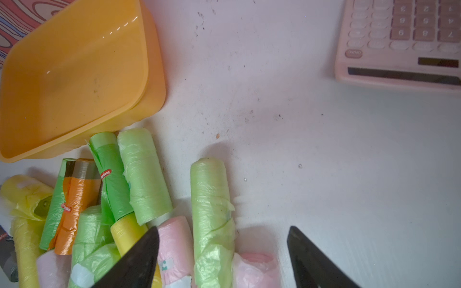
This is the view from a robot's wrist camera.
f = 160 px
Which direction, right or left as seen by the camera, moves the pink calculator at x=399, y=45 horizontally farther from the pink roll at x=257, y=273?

right

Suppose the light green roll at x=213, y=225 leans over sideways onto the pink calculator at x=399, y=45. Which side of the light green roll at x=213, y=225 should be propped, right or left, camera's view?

right

